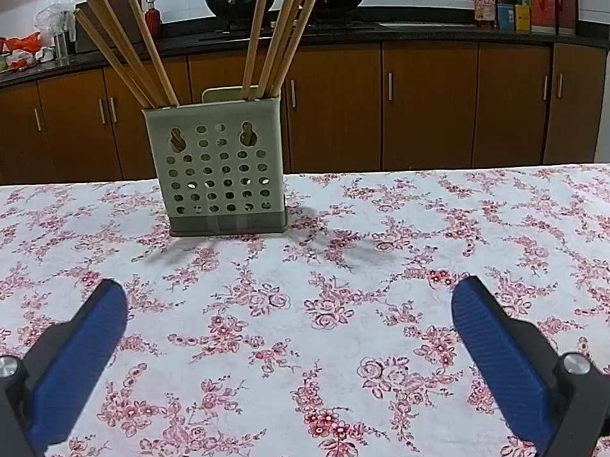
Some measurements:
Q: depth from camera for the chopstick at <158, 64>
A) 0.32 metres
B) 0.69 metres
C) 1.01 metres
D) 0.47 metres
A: A) 0.32 metres
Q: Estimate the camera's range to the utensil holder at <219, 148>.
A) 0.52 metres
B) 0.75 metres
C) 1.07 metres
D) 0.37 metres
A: D) 0.37 metres
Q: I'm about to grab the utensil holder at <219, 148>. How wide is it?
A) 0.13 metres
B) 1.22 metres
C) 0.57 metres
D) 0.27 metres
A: A) 0.13 metres
